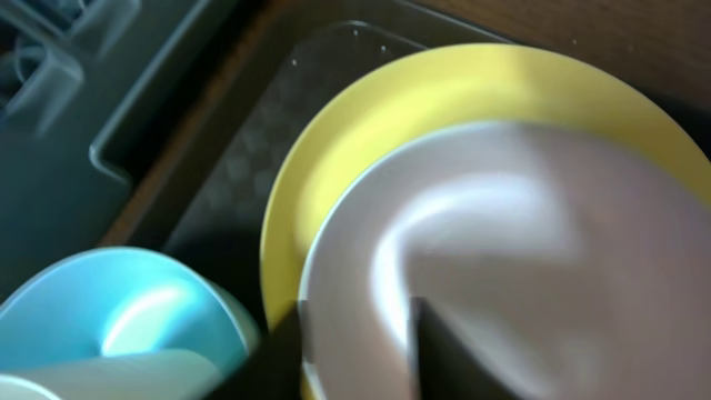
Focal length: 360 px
In the camera picture, the jaws need to travel toward the yellow plate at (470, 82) by going up.
In this image, the yellow plate sits on the gripper's right.
The forward offset of the yellow plate from the gripper's fingertips along the approach axis is 9.8 centimetres.
